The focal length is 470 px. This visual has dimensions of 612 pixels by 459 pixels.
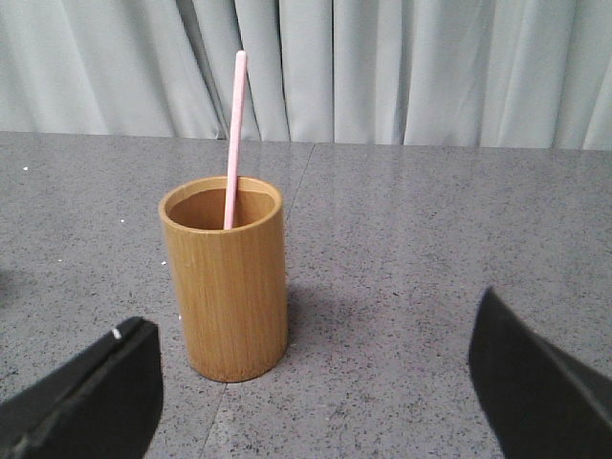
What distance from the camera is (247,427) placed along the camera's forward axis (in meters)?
0.31

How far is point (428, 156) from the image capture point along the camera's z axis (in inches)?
27.07

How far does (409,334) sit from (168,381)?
0.19 m

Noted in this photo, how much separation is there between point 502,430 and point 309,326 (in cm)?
30.0

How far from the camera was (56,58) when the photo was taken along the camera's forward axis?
759 millimetres

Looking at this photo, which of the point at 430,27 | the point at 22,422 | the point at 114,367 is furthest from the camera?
the point at 430,27

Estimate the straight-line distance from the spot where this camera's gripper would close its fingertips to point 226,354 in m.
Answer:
0.23

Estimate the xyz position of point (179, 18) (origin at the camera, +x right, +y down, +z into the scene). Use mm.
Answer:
(-175, -283, 672)

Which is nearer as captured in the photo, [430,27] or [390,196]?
[390,196]

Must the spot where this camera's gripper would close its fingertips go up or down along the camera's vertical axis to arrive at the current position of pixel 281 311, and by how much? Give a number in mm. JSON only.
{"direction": "down", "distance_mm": 35}

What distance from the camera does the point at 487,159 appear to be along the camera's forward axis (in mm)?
672

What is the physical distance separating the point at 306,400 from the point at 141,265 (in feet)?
0.77

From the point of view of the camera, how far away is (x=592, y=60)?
0.64m

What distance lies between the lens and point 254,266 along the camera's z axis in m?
0.30

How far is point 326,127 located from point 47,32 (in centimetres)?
45.9

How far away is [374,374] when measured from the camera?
0.35 m

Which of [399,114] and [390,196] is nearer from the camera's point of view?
[390,196]

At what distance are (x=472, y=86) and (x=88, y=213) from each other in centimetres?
54.4

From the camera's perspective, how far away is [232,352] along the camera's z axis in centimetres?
33.0

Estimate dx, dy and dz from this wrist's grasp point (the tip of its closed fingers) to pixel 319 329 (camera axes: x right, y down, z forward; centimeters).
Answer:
(1.1, 6.0, 27.4)

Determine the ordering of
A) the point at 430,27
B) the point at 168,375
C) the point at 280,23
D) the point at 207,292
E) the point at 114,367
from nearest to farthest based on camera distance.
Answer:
the point at 114,367, the point at 207,292, the point at 168,375, the point at 430,27, the point at 280,23

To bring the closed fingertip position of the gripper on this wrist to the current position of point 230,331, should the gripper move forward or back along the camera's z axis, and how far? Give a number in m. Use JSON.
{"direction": "forward", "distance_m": 0.203}

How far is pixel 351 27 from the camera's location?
2.150 feet

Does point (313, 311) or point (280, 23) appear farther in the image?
point (280, 23)

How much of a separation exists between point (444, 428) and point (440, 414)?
1.1 cm

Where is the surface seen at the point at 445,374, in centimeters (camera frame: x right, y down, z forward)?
(10.4, 11.4, 34.8)

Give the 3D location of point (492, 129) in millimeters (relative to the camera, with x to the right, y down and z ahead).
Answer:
(281, -132, 702)
